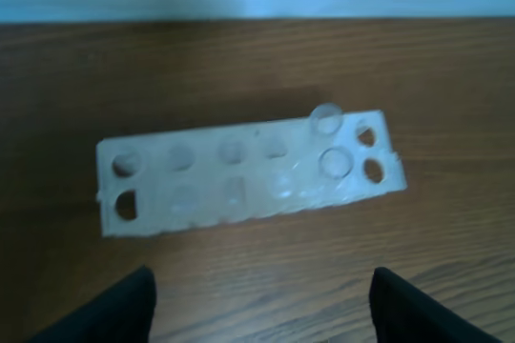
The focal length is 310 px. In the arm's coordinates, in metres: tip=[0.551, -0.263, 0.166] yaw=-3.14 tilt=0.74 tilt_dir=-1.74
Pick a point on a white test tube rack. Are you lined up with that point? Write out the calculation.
White test tube rack: pixel (247, 181)
Going straight down, the gripper lands at: (230, 265)
Offset right in the picture ≈ 0.002 m
Offset up in the picture ≈ 0.052 m
Picture right, in the arm's axes = (cos(yaw), sin(yaw)) = (cos(-3.14), sin(-3.14)) = (-1.000, -0.002)
Picture up, in the arm's axes = (-sin(yaw), cos(yaw)) = (0.002, -1.000)
Move = offset right × picture right + offset up × picture up = 0.002 × (-1.000, -0.002) + 0.052 × (0.002, -1.000) = (-0.002, -0.052) m
Target = tip + move = (0.551, -0.263) + (-0.002, -0.052) = (0.549, -0.315) m
Distance to move = √((-0.002)² + (-0.052)²) = 0.052 m
Lined up (within 0.02 m)? 0.052 ≥ 0.02, so no
